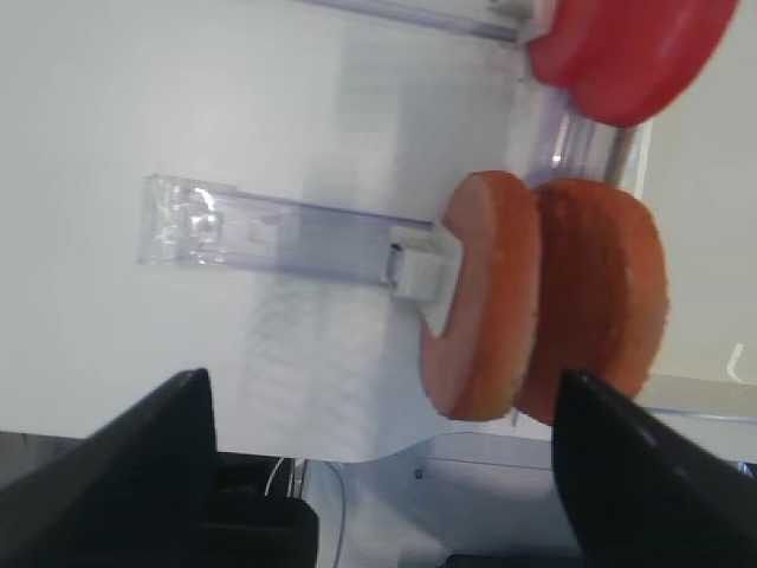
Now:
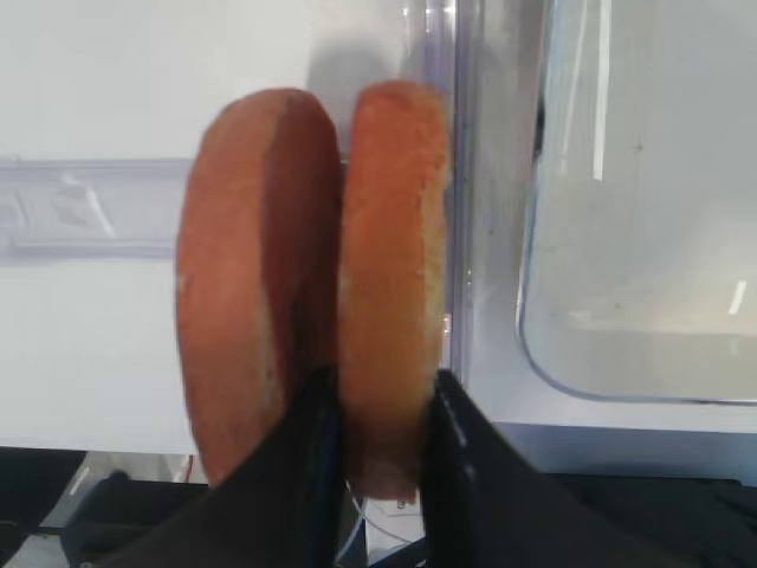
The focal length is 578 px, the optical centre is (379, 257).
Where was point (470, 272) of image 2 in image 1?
hidden
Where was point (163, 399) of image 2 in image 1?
[272, 399]
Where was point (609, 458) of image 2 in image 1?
[525, 538]
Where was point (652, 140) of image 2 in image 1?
hidden
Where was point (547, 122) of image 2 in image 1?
hidden
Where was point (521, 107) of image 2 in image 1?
hidden
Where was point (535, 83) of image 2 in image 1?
hidden
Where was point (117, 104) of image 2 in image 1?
[327, 164]
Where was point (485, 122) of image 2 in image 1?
hidden
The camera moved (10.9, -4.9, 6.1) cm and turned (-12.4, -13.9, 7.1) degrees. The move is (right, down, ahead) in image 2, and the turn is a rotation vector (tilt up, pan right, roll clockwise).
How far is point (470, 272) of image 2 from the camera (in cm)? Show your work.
In image 1: hidden, so can't triangulate
Depth: about 19.1 cm
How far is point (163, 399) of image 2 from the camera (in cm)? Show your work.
In image 1: (272, 399)
Lens distortion: small
Without the rotation = (272, 399) rotated by (12.4, 13.9, -7.1) degrees = (425, 273)
Parallax in x = 425 - 163 = 262 px
Pixels from centre = 425 - 379 = 46 px
Depth = (focal length * move right - pixels from centre * move ahead) / parallax = (578 * 10.9 - 46 * 6.1) / 262 = (6300.2 - 280.6) / 262 = 6019.6 / 262 = 23.0 cm
